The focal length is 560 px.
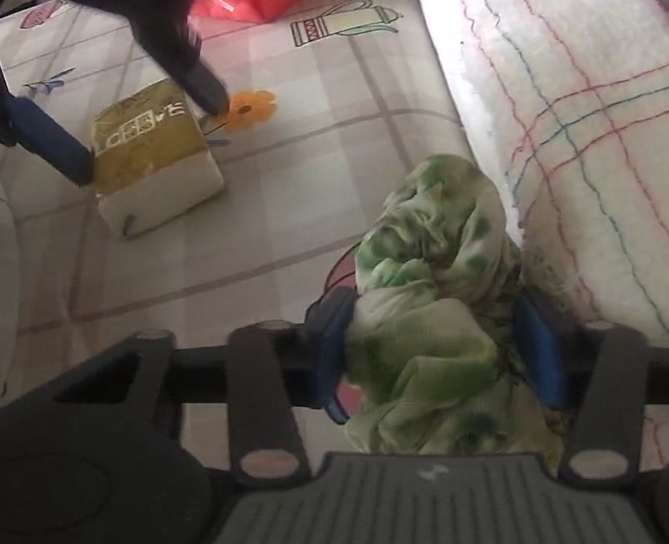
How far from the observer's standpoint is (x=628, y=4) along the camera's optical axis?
165 mm

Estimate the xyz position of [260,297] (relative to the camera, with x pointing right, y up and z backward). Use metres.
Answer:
(-0.026, -0.009, -0.198)

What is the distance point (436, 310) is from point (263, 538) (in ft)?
0.221

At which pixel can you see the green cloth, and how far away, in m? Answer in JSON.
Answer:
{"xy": [441, 304], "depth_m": 0.111}

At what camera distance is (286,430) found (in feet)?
0.228

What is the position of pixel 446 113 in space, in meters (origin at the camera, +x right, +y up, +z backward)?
(0.052, 0.074, -0.252)

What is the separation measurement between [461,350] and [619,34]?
0.426 ft

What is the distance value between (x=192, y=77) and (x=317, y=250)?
7.6cm

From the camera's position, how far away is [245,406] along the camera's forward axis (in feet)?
0.246

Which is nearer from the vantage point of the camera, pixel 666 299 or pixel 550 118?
pixel 666 299

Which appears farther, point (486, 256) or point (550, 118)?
point (550, 118)

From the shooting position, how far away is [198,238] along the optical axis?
22.3 cm

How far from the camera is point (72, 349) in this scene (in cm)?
19.8

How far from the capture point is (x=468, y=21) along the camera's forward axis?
9.04 inches

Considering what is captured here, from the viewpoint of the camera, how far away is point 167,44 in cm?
16.1

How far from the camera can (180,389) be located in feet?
0.293

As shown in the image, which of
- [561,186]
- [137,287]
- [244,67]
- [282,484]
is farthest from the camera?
[244,67]

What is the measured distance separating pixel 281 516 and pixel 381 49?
0.281m
